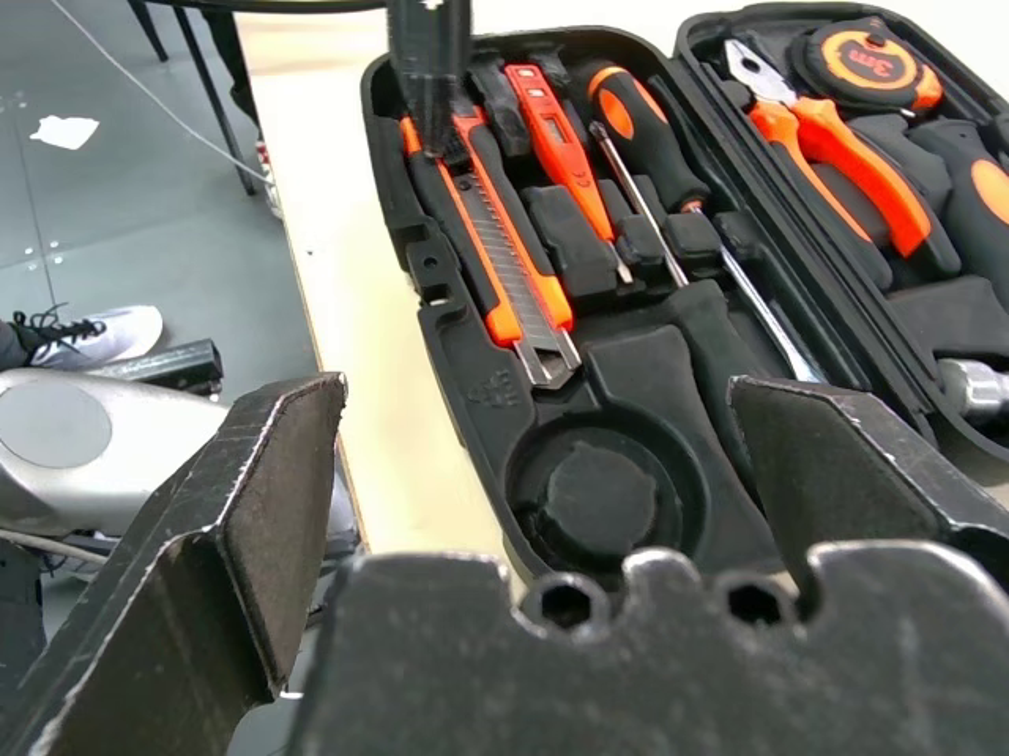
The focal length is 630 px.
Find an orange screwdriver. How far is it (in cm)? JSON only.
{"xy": [562, 156], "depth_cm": 25.0}
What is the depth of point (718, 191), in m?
0.250
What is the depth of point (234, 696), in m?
0.063
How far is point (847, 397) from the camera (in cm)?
7.6
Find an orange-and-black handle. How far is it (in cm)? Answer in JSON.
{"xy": [636, 122], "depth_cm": 25.9}
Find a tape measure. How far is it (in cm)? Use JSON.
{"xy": [856, 63], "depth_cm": 29.2}
